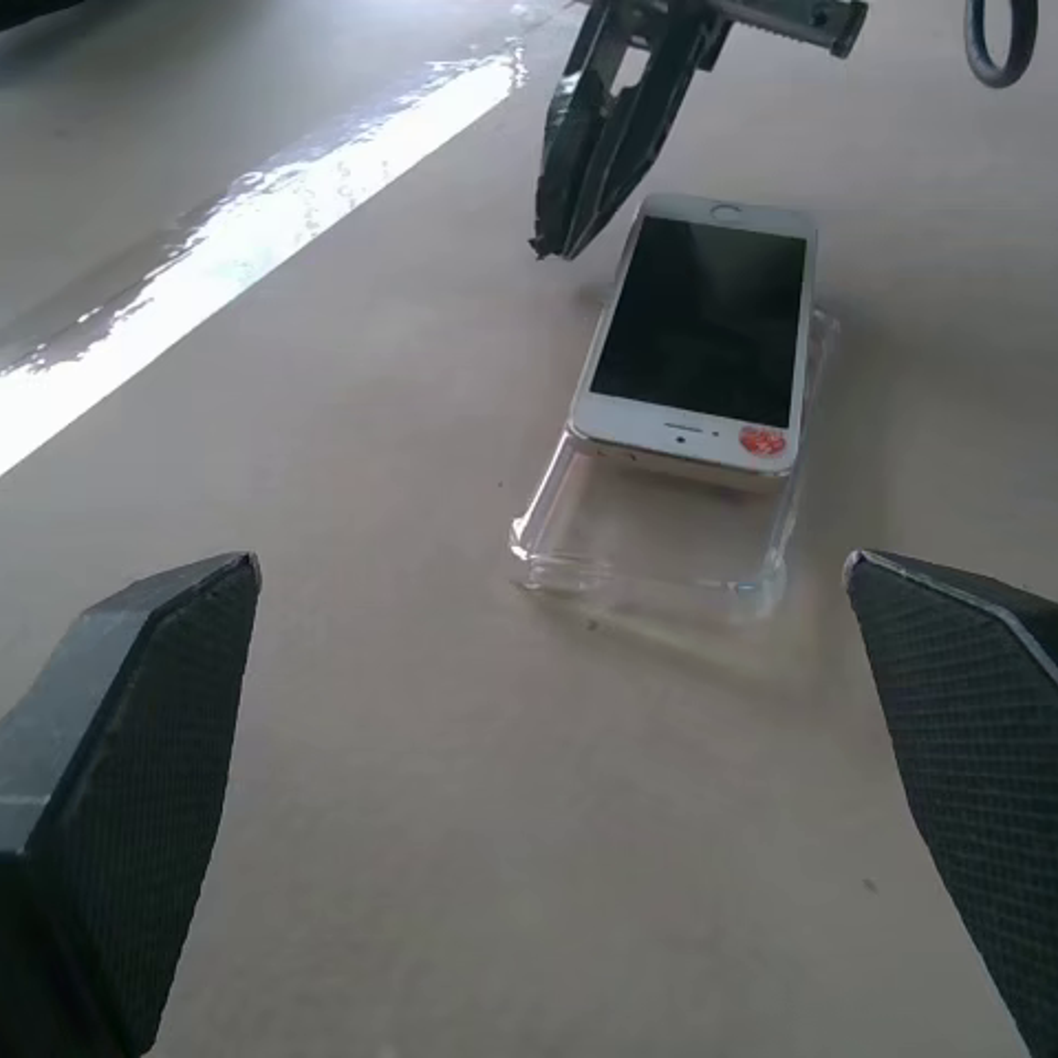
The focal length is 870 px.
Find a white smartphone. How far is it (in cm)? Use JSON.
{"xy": [691, 384], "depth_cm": 21.2}
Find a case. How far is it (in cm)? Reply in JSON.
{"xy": [613, 534], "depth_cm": 19.6}
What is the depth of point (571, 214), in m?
0.256
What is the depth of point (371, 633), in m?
0.178
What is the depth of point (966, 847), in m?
0.079
